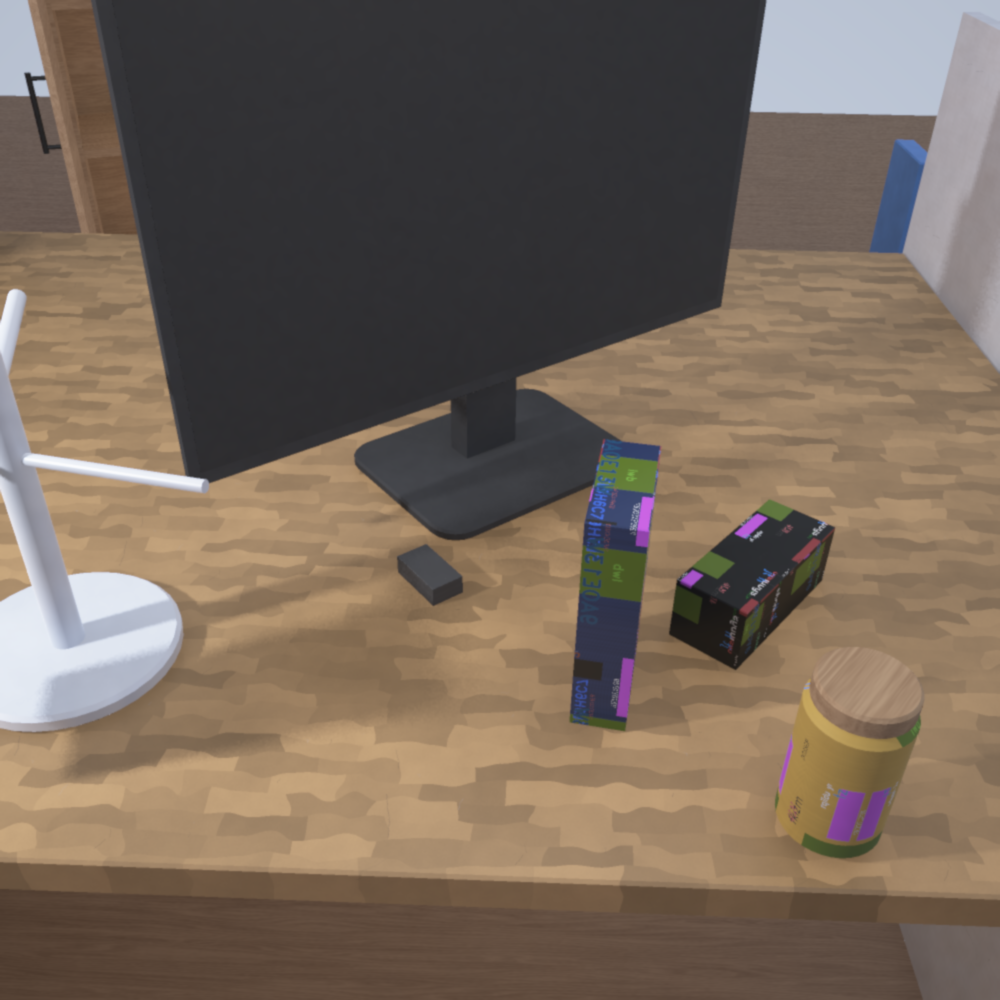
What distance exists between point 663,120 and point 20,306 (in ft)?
1.73

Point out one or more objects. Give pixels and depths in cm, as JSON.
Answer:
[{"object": "jar", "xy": [848, 751], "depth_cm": 52.8}]

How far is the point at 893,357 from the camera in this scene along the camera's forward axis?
1.11m

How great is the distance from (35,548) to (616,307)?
533mm

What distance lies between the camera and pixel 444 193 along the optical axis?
74.9 cm

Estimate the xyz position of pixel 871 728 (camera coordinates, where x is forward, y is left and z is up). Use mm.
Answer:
(518, -191, -118)

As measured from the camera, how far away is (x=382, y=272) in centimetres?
74.9

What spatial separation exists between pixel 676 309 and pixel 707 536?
0.842ft

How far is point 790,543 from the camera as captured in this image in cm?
74.0

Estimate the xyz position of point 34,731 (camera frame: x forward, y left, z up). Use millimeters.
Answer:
(648, 300, -149)

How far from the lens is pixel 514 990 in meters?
1.24

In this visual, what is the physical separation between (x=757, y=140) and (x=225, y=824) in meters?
4.39

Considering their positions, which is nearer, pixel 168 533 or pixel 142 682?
pixel 142 682

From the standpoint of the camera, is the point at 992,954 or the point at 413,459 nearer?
the point at 413,459

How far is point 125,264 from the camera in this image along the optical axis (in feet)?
4.28

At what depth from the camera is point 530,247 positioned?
2.708ft

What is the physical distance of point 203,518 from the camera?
33.37 inches

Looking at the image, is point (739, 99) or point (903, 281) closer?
point (739, 99)
